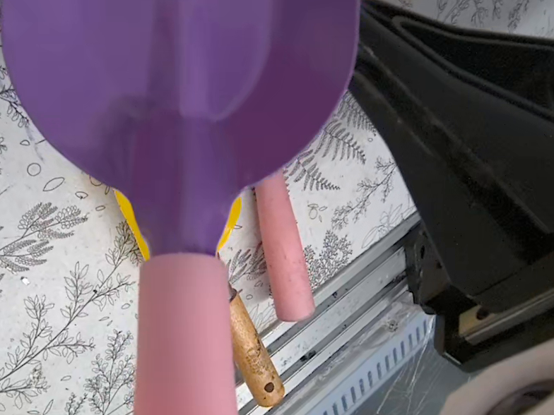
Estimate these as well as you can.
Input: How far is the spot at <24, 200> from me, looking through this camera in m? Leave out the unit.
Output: 0.214
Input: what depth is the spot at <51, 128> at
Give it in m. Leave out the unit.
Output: 0.093
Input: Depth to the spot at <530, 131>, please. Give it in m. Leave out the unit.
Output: 0.133
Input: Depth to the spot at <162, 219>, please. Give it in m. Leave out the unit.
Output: 0.091
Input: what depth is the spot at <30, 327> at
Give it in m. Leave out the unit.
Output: 0.222
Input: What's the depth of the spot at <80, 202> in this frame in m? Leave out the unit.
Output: 0.233
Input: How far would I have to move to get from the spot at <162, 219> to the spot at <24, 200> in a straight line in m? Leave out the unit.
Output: 0.158
